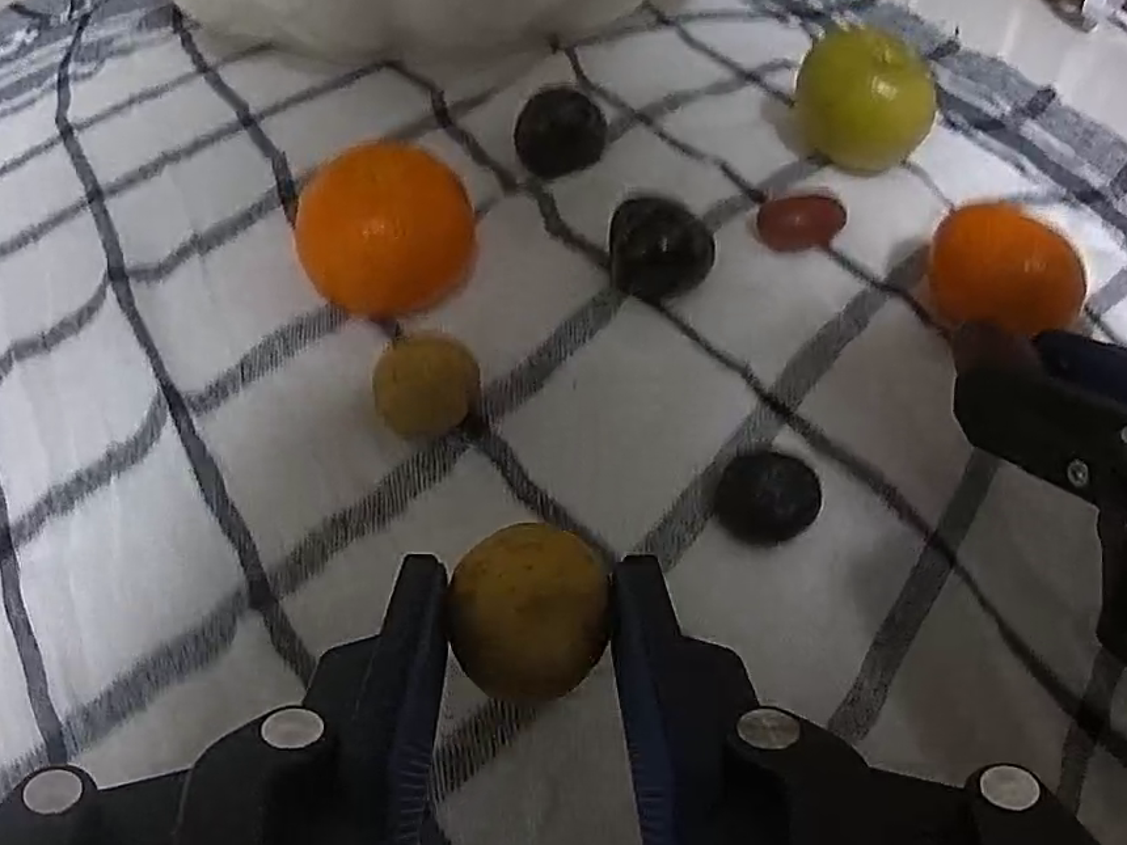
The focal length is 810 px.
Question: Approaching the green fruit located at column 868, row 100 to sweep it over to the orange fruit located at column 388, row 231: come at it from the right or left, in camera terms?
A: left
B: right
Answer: B

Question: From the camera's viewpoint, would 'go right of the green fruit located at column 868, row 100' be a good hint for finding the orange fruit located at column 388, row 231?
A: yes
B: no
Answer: B

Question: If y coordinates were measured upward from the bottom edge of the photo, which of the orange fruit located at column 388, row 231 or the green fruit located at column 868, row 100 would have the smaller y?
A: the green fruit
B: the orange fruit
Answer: B

